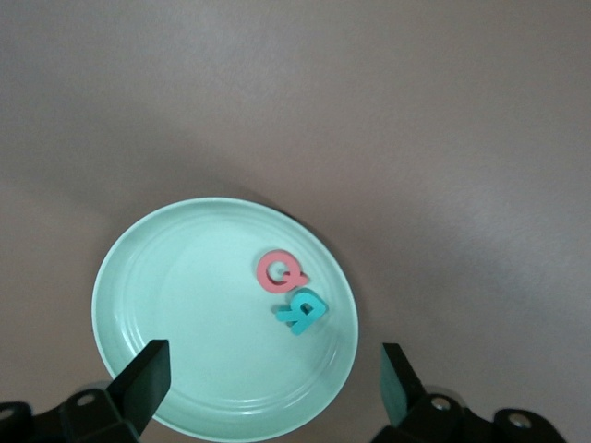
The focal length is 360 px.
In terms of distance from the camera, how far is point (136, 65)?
24.8 centimetres

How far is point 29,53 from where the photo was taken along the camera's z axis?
249 millimetres

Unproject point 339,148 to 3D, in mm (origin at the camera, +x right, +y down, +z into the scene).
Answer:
(29, -55, 256)

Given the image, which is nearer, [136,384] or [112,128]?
[136,384]

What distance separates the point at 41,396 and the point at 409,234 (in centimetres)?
34.8

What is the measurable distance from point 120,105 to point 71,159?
0.186 ft

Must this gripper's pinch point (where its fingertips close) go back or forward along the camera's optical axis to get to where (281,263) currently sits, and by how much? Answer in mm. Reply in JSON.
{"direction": "forward", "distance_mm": 107}

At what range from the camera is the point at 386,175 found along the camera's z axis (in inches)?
10.18

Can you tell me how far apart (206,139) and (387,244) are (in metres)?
0.154

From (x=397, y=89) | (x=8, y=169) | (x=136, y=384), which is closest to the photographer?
(x=136, y=384)

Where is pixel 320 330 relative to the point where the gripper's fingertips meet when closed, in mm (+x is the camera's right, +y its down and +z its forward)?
(28, 21, 117)

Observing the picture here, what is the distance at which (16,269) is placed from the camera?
0.289 metres

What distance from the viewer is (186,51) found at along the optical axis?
245 mm

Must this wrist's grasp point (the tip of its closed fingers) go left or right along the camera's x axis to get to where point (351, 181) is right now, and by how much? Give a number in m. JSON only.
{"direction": "right", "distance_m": 0.049}

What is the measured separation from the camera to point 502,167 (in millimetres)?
254

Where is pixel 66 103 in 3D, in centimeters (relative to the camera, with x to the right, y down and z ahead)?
(-16.7, -8.8, 25.6)

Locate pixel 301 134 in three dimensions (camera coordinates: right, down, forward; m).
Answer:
(0.002, -0.065, 0.255)

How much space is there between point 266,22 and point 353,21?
0.190 feet

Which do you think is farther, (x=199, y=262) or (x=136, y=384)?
(x=199, y=262)

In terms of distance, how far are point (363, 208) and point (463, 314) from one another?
11.8cm

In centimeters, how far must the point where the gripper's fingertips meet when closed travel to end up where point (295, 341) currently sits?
12.5

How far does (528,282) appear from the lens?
0.895 ft

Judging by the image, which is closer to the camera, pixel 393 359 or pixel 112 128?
pixel 393 359

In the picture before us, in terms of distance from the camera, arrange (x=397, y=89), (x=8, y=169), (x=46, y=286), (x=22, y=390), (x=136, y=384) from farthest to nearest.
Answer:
(x=22, y=390)
(x=46, y=286)
(x=8, y=169)
(x=397, y=89)
(x=136, y=384)

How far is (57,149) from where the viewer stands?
0.264 m

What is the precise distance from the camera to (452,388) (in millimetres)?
297

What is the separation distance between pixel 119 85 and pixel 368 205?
198 millimetres
